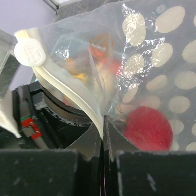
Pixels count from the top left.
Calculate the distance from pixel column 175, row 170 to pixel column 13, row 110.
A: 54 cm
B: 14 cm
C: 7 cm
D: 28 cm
B
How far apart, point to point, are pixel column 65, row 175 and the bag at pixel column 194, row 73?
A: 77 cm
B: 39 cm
B
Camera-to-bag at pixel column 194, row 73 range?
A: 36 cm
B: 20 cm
A
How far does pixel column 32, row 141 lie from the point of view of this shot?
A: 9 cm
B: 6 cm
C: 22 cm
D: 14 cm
D
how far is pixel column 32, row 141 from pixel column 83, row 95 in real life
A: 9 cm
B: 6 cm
B
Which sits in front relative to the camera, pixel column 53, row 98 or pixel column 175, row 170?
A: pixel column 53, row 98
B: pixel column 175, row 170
B
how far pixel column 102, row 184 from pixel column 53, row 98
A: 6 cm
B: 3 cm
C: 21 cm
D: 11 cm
D
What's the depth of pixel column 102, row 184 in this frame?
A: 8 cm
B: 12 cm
A
